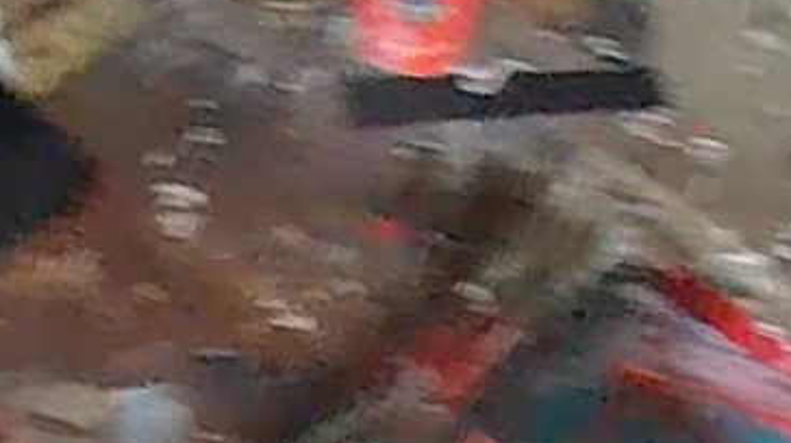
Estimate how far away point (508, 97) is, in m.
0.694
